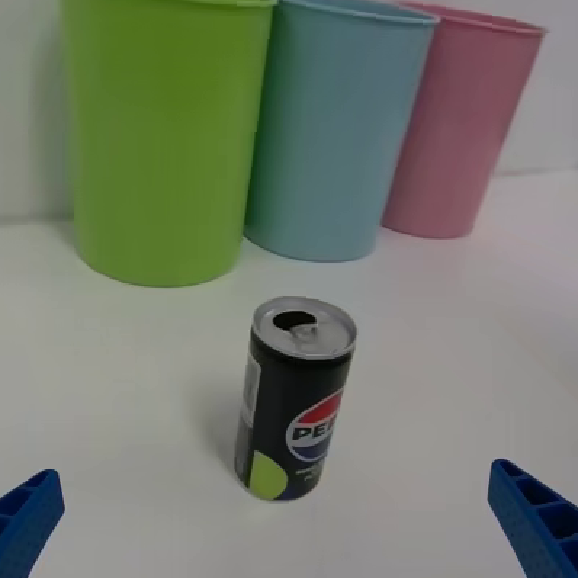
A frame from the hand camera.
<question>Looking at the picture, what's the actual width of the aluminum can at 299,398, in inches? Roughly is fine.</question>
<answer>2in</answer>
<question>Along its longest axis, how long is the aluminum can at 299,398?
a. 4in
b. 9in</question>
<answer>a</answer>
<question>In this picture, how far from the camera is the aluminum can at 299,398?
a. 50in
b. 18in
c. 30in
d. 11in</question>
<answer>d</answer>
